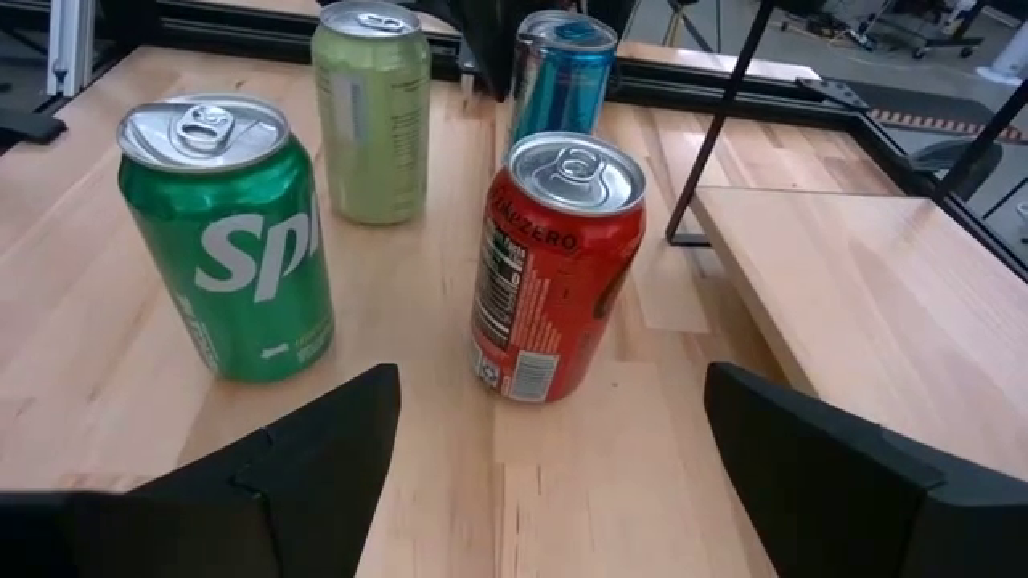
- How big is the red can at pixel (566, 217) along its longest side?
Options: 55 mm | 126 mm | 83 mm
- 126 mm
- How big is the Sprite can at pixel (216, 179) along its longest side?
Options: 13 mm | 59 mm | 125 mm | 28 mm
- 125 mm
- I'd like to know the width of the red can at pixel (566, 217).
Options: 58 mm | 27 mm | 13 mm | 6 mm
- 58 mm
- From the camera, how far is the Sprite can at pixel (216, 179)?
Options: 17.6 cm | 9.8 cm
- 17.6 cm
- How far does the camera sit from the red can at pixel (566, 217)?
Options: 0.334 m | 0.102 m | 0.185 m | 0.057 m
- 0.185 m
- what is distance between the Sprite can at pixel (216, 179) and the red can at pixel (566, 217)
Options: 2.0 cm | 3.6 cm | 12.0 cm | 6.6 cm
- 12.0 cm
